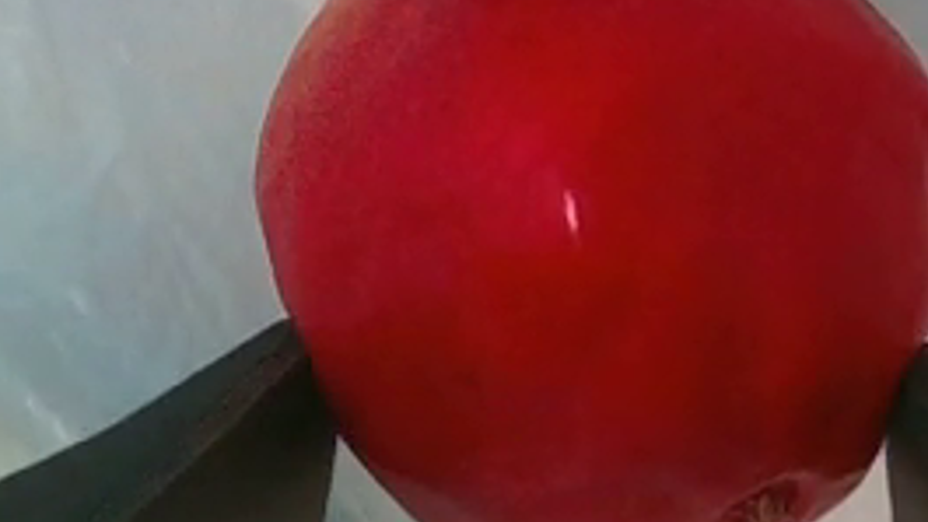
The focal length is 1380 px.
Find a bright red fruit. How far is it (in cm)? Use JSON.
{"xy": [614, 169], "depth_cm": 11.8}
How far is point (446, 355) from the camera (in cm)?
12.1
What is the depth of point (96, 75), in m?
0.226
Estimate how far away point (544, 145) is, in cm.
11.8
